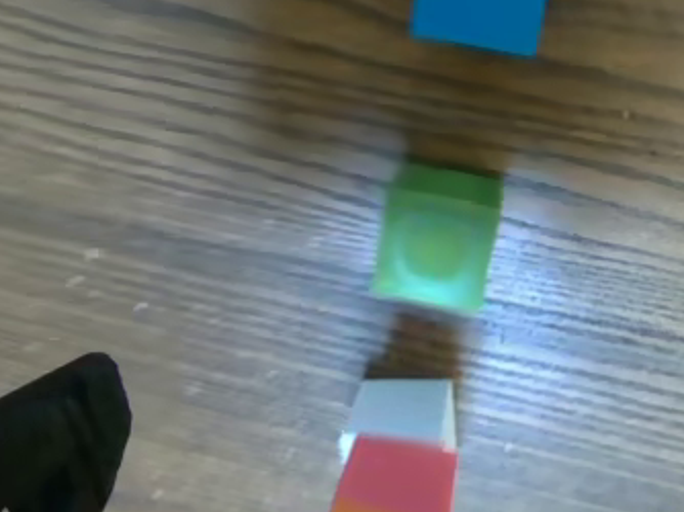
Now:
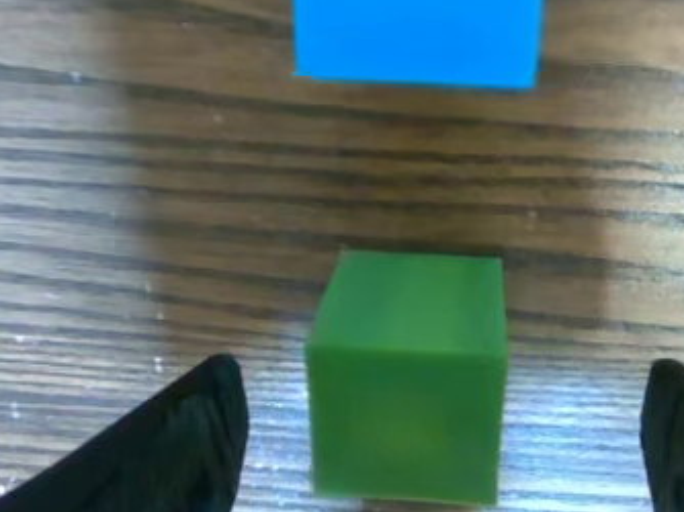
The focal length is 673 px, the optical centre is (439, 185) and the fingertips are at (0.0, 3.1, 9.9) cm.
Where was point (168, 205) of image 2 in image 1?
[302, 118]
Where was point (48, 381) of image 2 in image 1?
[191, 228]
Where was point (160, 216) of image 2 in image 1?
[295, 124]
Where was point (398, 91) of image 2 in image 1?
[455, 65]
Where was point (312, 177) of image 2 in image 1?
[395, 111]
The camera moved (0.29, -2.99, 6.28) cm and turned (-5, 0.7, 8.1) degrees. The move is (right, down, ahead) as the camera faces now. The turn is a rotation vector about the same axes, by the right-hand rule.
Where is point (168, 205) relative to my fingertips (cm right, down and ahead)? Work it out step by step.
Same point in image 1: (302, 118)
Lens distortion: small
Corrected for the turn = (302, 118) rotated by (5, -0.7, -8.1) degrees = (279, 79)
Shift in y = 79 − 205 = -126 px
Pixels from centre = 79 − 185 = -106 px
Depth = (focal length × move down − pixels from centre × move ahead) ÷ shift = (673 × (-2.99) − (-106) × 6.28) ÷ (-126) = (-2012.27 − (-665.68)) ÷ (-126) = -1346.59 ÷ (-126) = 10.7 cm
Right of the camera = (x − centre x) × depth ÷ focal length = (168 − 439) × 10.7 ÷ 673 = -4.3 cm
Down from the camera = (y − centre y) × depth ÷ focal length = (205 − 185) × 10.7 ÷ 673 = 0.3 cm
Offset = (right, down, depth) − fingertips = (-4.3, 0.3, 10.7) − (0.0, 3.1, 9.9) = (-4.3, -2.8, 0.8) cm
Between the fingers? no
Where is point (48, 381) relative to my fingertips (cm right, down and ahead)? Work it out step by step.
Same point in image 1: (191, 228)
Lens distortion: small
Corrected for the turn = (191, 228) rotated by (5, -0.7, -8.1) degrees = (187, 205)
Shift in y = 205 − 381 = -176 px
Pixels from centre = 205 − 185 = 20 px
Depth = (focal length × move down − pixels from centre × move ahead) ÷ shift = (673 × (-2.99) − 20 × 6.28) ÷ (-176) = (-2012.27 − 125.6) ÷ (-176) = -2137.87 ÷ (-176) = 12.1 cm
Right of the camera = (x − centre x) × depth ÷ focal length = (48 − 439) × 12.1 ÷ 673 = -7.0 cm
Down from the camera = (y − centre y) × depth ÷ focal length = (381 − 185) × 12.1 ÷ 673 = 3.5 cm
Offset = (right, down, depth) − fingertips = (-7.0, 3.5, 12.1) − (0.0, 3.1, 9.9) = (-7.0, 0.4, 2.2) cm
Between the fingers? no
